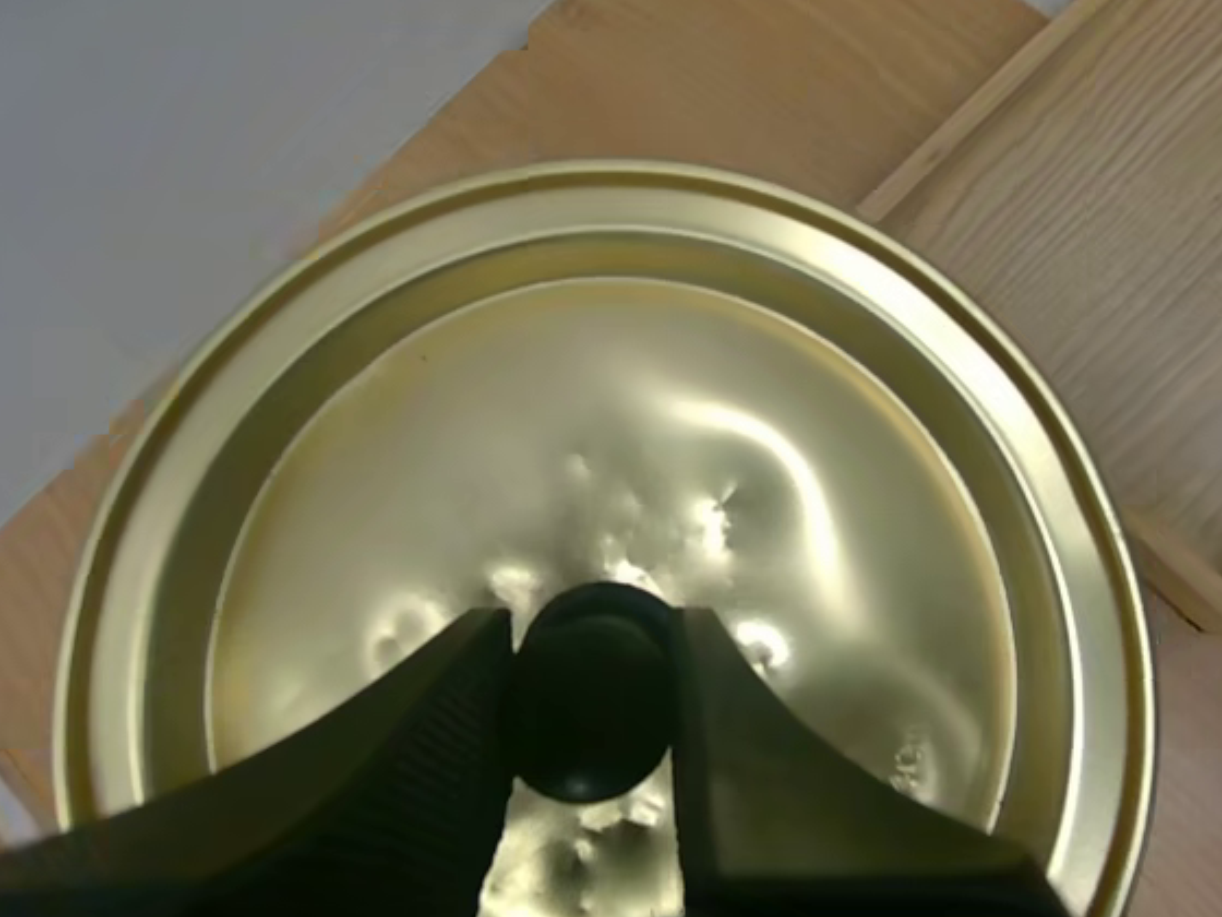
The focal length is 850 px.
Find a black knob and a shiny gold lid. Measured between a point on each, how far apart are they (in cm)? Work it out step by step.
Black knob: pixel (592, 693), depth ≈ 11.6 cm
Shiny gold lid: pixel (690, 413), depth ≈ 14.8 cm
Offset across the image ≈ 4.1 cm
Depth offset = 14.8 - 11.6 = 3.2 cm
Total distance = √(offset across the image² + depth offset²) = √(4.1² + 3.2²) = 5.2 cm
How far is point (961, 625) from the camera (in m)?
0.14
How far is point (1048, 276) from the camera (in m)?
0.26
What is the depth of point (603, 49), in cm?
30.7
